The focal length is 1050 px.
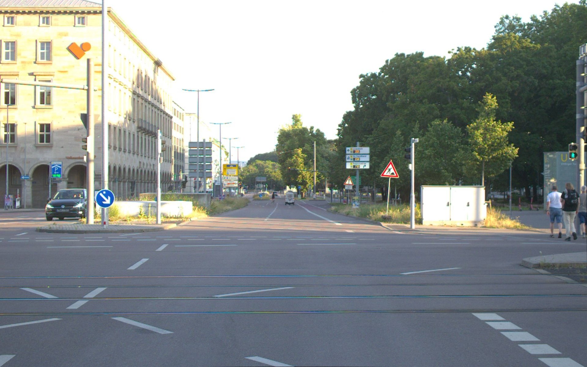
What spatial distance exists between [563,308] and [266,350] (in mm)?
4512

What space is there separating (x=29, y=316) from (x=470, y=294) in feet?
18.8

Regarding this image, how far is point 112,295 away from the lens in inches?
532

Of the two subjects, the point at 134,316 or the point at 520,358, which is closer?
the point at 520,358

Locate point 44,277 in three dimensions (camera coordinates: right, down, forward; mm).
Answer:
(-3815, 1495, 16198)

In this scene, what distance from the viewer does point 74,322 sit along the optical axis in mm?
10863

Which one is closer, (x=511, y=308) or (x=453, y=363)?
(x=453, y=363)

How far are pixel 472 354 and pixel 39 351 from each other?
369 centimetres

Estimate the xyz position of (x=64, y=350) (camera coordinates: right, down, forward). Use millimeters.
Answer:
(-1972, 1475, 9087)

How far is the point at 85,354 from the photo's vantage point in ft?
29.1

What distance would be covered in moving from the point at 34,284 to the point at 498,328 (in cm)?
740

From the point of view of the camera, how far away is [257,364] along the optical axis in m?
8.46

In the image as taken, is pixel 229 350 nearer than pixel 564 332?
Yes

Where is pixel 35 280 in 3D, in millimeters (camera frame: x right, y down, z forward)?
(-3817, 1499, 15648)

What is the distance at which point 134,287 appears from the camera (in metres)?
14.7

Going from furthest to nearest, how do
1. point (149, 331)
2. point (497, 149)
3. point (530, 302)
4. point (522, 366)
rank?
point (497, 149)
point (530, 302)
point (149, 331)
point (522, 366)

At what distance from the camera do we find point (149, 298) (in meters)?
13.1

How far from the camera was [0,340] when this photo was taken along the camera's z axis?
9.54m

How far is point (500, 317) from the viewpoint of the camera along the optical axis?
11302 mm

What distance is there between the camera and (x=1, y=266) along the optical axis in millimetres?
18625

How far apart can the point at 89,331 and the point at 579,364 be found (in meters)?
4.56

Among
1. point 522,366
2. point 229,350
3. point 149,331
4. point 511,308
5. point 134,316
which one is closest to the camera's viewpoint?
point 522,366

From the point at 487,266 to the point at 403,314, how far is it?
24.9 feet
